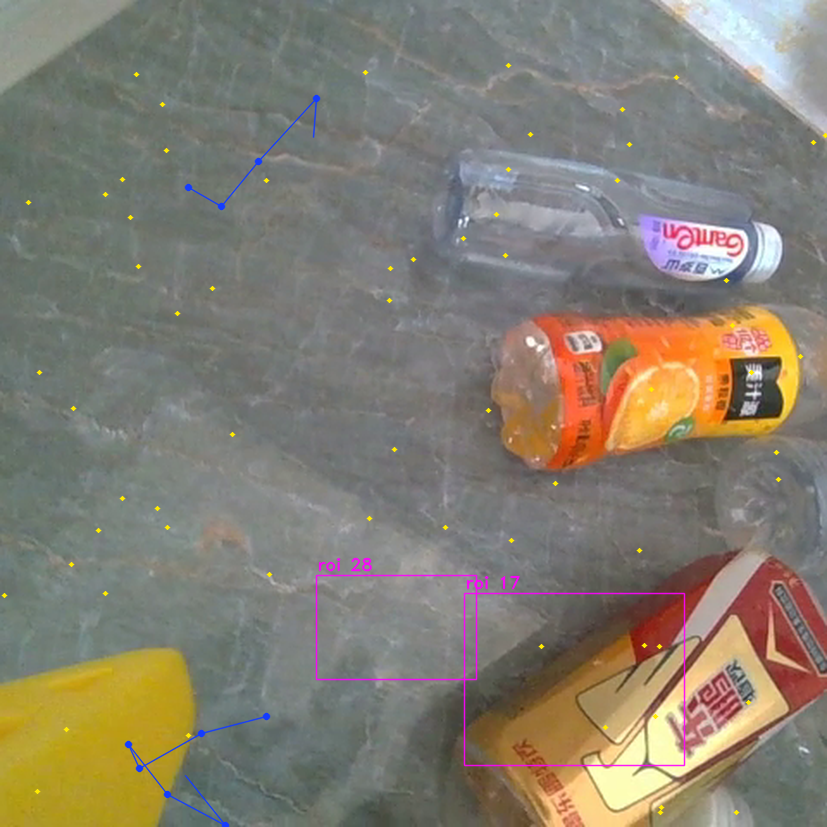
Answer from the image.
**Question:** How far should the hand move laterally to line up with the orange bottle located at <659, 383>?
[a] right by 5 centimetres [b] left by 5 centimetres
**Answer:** [a] right by 5 centimetres

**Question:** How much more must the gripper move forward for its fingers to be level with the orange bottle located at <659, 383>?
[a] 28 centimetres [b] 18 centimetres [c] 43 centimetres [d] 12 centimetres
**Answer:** [b] 18 centimetres

